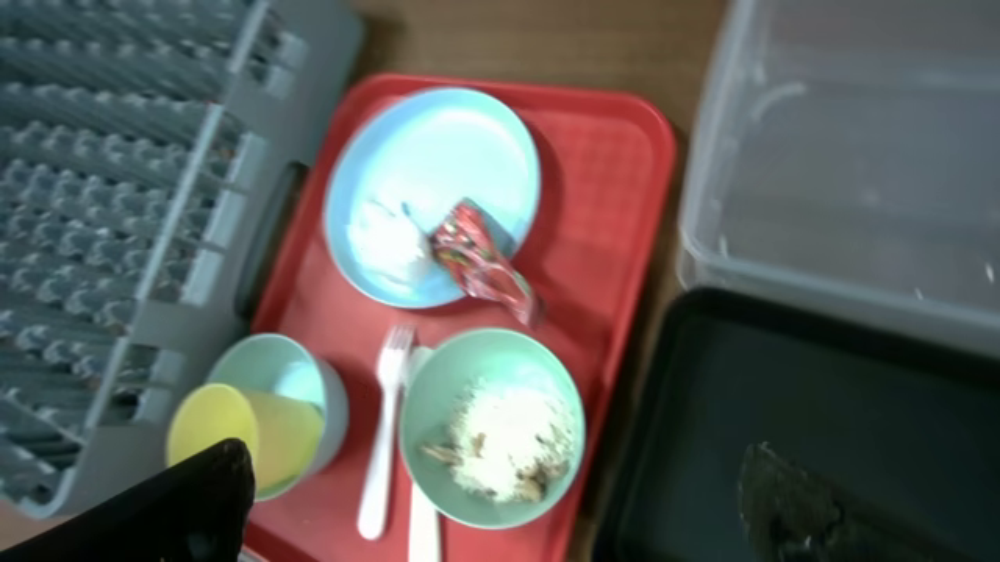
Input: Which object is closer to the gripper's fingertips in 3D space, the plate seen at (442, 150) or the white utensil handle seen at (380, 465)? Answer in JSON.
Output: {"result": "white utensil handle"}
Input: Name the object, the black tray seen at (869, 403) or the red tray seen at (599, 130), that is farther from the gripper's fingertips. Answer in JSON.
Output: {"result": "red tray"}
